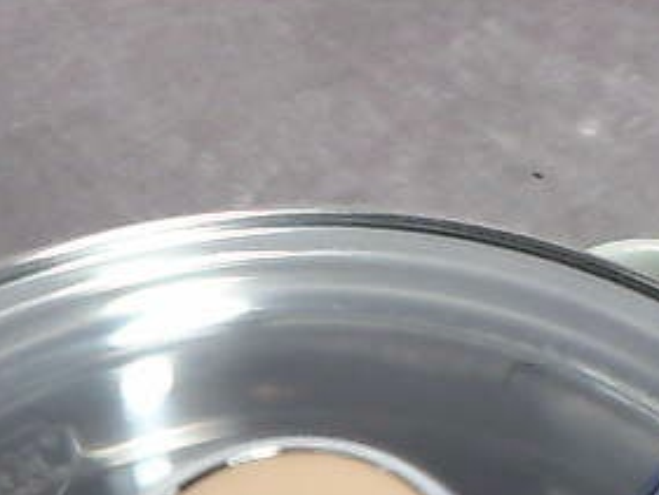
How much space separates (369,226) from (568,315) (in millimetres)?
47

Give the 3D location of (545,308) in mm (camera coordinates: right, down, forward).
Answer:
(45, 13, 219)

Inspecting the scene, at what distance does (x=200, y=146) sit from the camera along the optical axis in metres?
0.463

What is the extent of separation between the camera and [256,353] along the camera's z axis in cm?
22.5

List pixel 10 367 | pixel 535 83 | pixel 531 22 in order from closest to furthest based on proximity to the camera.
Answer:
pixel 10 367
pixel 535 83
pixel 531 22

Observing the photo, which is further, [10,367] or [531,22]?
[531,22]

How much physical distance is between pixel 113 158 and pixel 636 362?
296 millimetres

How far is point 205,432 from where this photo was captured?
225 mm

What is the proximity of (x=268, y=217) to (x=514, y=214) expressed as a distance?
21.9 cm

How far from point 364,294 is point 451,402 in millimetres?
29

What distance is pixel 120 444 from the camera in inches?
8.79

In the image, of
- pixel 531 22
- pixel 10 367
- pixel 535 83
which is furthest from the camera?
pixel 531 22

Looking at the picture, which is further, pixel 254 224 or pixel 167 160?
pixel 167 160

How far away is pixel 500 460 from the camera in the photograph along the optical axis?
0.708 ft

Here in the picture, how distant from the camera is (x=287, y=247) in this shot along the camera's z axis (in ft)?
0.746

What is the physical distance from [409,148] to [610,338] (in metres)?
0.256

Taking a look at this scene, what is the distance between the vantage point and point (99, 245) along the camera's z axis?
0.737ft

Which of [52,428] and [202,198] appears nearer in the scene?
[52,428]

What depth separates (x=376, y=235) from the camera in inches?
9.01

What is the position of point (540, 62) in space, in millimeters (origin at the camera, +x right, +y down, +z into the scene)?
(98, -85, 502)

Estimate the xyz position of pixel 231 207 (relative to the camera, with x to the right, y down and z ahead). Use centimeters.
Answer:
(-4.0, -1.6, 43.5)

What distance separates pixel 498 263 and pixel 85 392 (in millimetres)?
90

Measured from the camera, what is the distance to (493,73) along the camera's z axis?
49.7 cm
